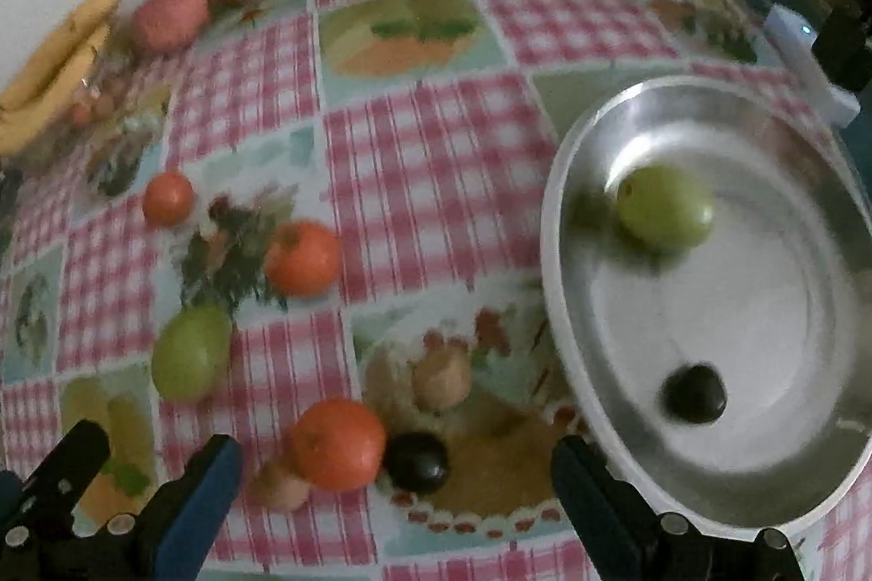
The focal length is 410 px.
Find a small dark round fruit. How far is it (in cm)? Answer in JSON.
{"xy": [416, 457], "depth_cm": 15.4}
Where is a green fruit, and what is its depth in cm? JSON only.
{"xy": [663, 205], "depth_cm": 13.9}
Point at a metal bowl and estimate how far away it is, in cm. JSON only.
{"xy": [708, 310], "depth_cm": 15.4}
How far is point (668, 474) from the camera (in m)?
0.13
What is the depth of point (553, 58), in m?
0.19
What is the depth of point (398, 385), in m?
0.18
